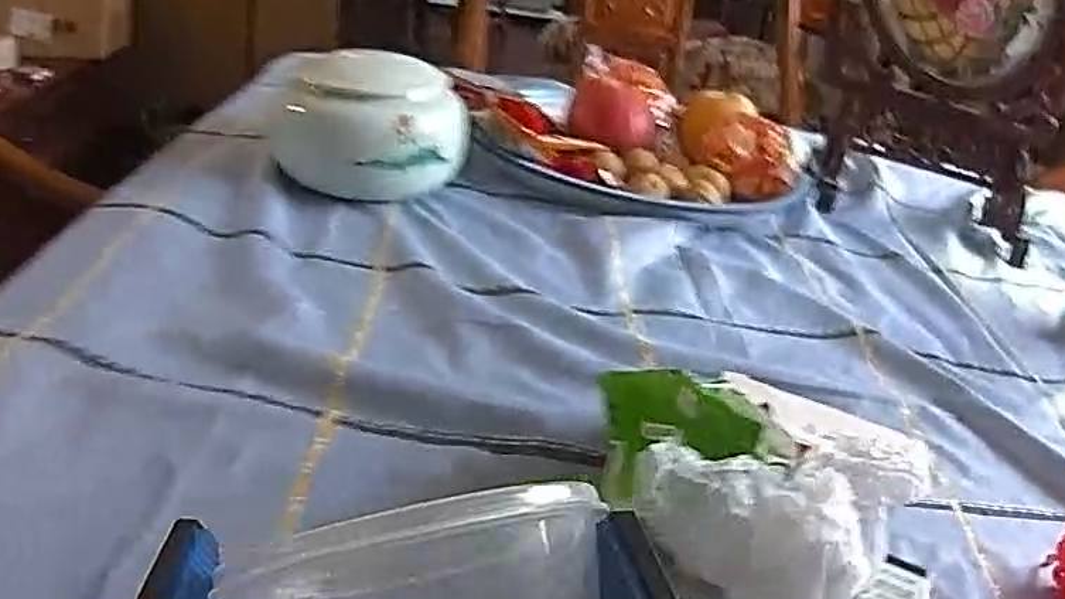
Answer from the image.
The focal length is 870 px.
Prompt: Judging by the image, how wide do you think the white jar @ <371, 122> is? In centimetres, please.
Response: Around 13.7 centimetres across.

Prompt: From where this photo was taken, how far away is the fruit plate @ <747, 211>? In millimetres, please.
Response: Estimated at 611 millimetres.

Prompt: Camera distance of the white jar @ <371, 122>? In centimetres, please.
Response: About 56.0 centimetres from the camera.

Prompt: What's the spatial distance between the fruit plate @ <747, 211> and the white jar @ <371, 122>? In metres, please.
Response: Approximately 0.287 metres.

